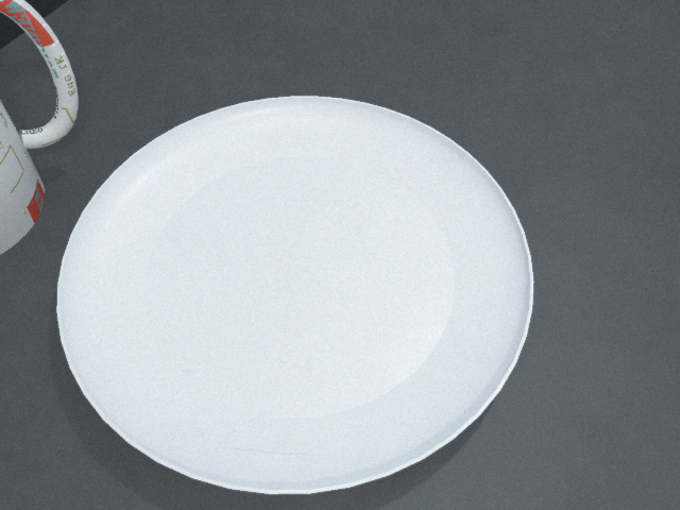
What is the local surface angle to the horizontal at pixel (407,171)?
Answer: 16°
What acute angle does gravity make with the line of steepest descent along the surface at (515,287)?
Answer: 53°
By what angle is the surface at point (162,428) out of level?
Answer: 25°
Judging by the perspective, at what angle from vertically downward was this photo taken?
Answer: 35°
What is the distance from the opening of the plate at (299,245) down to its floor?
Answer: 2 cm
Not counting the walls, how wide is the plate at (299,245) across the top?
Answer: 22 cm
